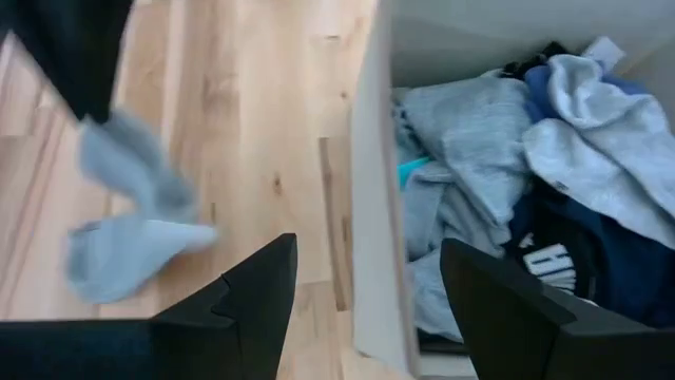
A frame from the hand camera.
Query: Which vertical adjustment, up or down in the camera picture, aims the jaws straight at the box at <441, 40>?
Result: up
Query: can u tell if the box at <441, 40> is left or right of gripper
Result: right
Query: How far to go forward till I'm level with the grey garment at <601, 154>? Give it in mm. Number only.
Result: 157
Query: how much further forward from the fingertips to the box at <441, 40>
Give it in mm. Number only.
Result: 264
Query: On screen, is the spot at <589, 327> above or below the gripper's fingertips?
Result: Below.
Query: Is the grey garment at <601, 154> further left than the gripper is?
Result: No.
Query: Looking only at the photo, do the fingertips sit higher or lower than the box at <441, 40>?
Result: Lower.
